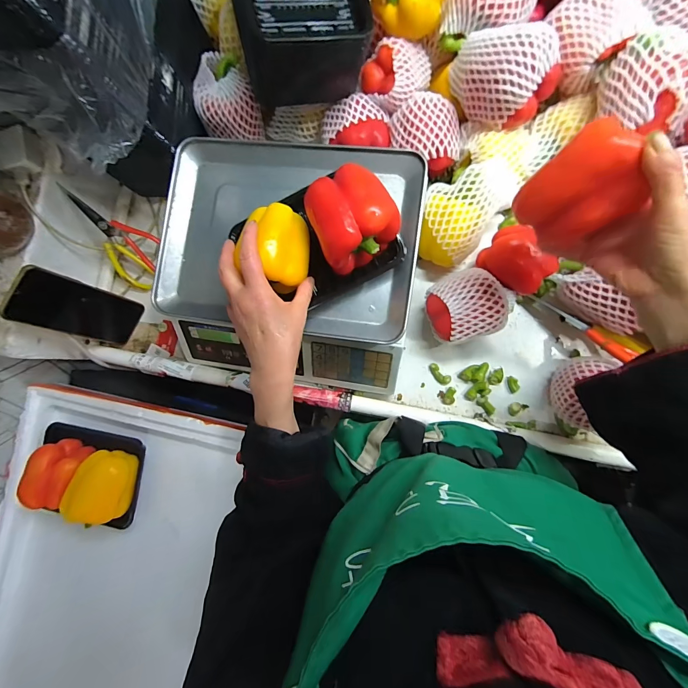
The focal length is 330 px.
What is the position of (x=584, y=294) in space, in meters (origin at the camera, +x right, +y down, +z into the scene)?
(0.310, -0.064, 0.422)

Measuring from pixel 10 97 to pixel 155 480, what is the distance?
498 millimetres

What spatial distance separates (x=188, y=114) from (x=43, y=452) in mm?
530

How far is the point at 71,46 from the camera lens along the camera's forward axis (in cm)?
28.9

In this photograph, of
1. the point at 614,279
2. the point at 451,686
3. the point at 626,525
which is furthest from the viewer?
the point at 614,279

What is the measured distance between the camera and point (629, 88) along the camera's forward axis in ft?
1.141

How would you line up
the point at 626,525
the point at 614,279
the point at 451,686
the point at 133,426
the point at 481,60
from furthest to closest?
the point at 133,426 → the point at 481,60 → the point at 614,279 → the point at 626,525 → the point at 451,686

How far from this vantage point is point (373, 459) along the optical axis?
1.406ft

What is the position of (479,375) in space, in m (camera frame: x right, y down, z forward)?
(0.199, 0.047, 0.482)

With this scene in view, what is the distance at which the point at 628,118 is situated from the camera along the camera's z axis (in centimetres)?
35.6

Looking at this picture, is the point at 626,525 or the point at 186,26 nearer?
the point at 626,525

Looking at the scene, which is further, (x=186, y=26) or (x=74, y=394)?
(x=74, y=394)

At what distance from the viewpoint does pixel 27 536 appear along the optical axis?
1.722ft

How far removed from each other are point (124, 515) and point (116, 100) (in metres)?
0.537

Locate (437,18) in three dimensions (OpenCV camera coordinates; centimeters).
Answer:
(11.7, -40.9, 41.1)

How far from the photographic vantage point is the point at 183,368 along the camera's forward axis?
508 mm

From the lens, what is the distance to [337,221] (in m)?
0.329

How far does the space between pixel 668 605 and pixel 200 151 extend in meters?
0.597

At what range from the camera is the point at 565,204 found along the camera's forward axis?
28.7cm

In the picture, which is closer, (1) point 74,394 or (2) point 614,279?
(2) point 614,279

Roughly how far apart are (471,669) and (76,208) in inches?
26.60

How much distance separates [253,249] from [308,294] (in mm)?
76

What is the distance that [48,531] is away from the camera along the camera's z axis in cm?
54.1
